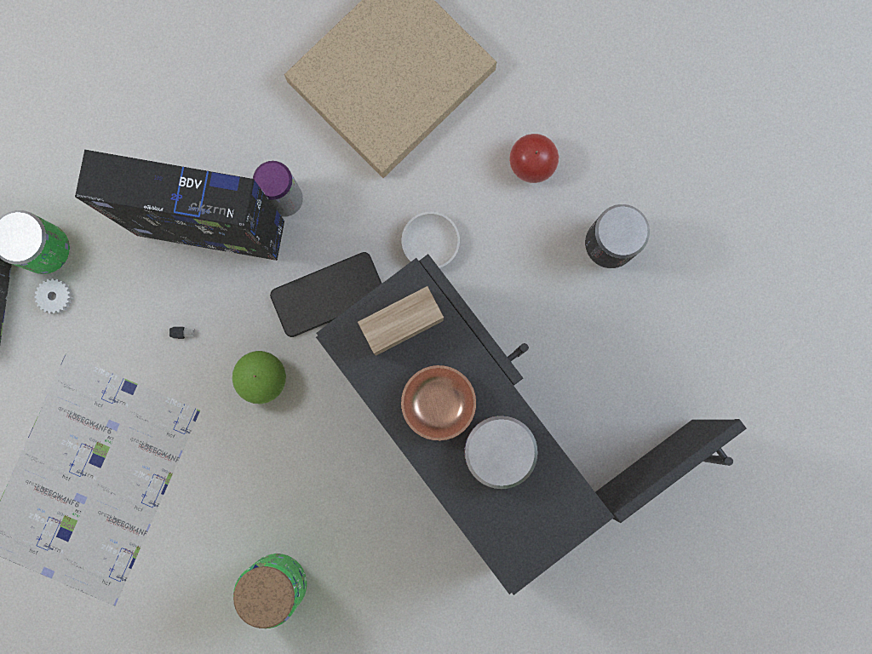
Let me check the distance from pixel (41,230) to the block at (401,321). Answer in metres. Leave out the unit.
0.55

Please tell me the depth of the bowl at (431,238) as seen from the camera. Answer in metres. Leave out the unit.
1.65

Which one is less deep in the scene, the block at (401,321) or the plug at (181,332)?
block

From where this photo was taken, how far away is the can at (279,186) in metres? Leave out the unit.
1.52

